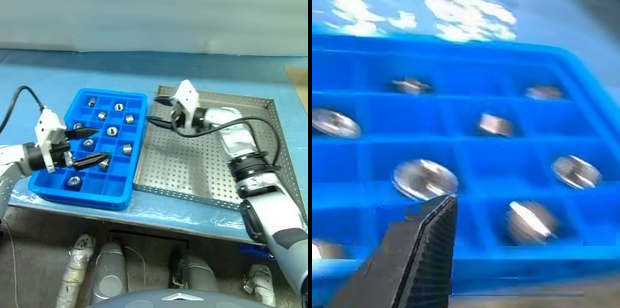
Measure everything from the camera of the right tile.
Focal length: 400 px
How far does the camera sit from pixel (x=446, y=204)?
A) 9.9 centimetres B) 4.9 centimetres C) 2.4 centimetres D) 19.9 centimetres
A
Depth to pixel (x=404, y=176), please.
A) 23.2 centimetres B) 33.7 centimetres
A
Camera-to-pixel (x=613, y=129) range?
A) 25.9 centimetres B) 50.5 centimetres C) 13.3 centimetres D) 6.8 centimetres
A
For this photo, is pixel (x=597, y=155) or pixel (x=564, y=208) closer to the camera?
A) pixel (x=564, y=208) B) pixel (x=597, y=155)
A
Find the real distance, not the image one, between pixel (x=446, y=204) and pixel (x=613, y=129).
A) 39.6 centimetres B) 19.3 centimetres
B
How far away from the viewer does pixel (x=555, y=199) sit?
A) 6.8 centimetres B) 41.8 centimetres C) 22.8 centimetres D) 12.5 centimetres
C
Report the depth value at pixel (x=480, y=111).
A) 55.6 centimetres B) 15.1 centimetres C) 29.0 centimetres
C
